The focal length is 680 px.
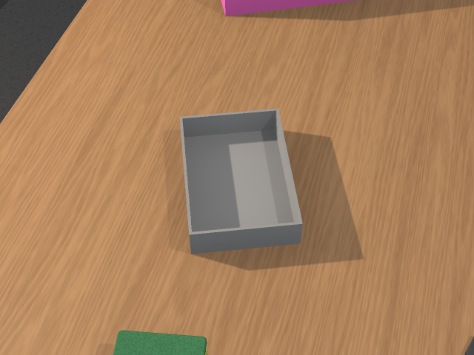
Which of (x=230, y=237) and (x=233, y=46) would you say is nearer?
(x=230, y=237)

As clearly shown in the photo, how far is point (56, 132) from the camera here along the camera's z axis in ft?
2.194

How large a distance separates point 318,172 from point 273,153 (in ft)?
0.152

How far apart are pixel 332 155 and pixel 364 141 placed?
36mm

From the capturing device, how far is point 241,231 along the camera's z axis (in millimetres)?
558

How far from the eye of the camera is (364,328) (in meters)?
0.531

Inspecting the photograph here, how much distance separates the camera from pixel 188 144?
2.140 feet

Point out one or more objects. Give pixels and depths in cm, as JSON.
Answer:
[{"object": "tray", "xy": [238, 182], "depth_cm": 62.2}]

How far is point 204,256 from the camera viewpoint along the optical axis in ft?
1.886

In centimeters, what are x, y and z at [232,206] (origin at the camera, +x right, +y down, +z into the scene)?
(-0.4, 2.6, 60.4)

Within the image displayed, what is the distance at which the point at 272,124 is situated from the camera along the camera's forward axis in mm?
658

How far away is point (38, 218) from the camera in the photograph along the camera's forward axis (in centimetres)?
60.2

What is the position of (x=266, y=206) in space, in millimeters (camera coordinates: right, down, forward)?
(26, 26, 604)

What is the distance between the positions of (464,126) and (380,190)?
4.86 inches

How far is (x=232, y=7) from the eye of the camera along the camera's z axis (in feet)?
2.541

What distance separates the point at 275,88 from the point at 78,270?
0.917 feet

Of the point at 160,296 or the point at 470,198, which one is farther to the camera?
the point at 470,198

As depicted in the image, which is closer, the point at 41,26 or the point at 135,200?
the point at 135,200
